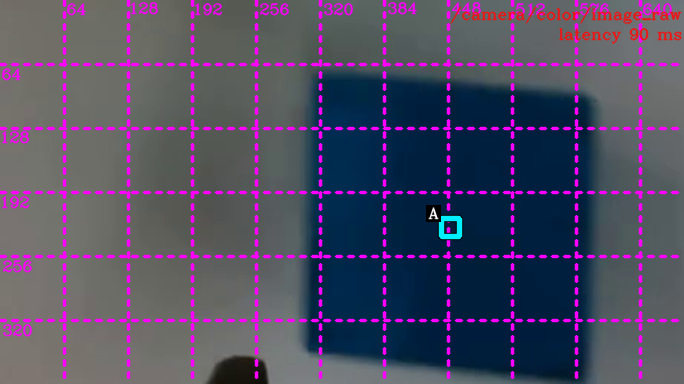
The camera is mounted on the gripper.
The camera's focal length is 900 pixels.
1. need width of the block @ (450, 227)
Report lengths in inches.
Approximately 2.0 inches
